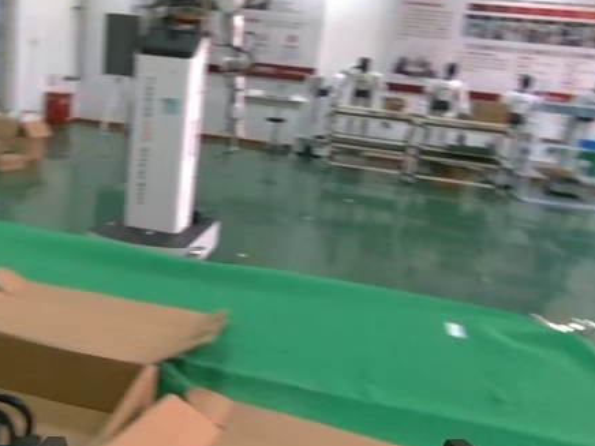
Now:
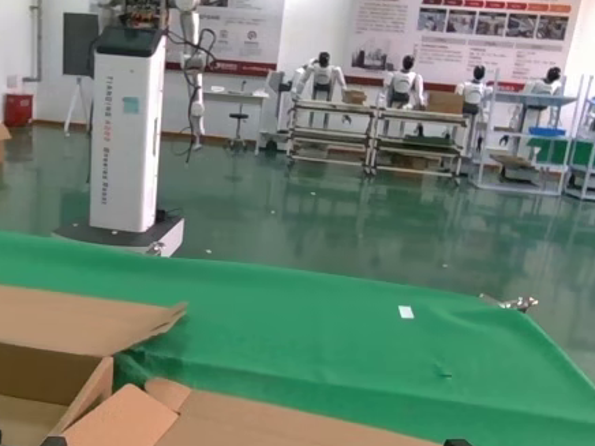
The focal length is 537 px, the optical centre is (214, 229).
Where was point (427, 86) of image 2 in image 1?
[470, 94]
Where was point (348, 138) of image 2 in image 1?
[387, 145]
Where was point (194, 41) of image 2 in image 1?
[235, 44]
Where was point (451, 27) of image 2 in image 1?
[497, 35]
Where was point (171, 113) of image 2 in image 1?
[209, 115]
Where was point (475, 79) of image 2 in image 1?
[521, 89]
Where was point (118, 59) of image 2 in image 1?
[158, 60]
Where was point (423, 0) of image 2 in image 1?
[470, 7]
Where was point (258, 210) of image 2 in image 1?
[292, 216]
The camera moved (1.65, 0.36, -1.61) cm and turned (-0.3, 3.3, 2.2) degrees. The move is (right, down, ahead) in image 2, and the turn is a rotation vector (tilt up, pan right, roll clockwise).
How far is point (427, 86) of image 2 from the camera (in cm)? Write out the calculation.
Match in image 1: (470, 94)
Lens distortion: small
With the camera's turn undone = (470, 94) rotated by (0.3, -3.3, -2.2) degrees = (428, 85)
Disparity in x = 428 - 427 = 1 px, too small to triangulate
Depth ≈ 611.3 cm
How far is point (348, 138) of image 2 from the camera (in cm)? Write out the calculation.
Match in image 1: (387, 145)
Lens distortion: small
With the camera's turn undone = (387, 145) rotated by (0.3, -3.3, -2.2) degrees = (350, 138)
Disparity in x = 350 - 348 = 2 px, too small to triangulate
Depth ≈ 586.4 cm
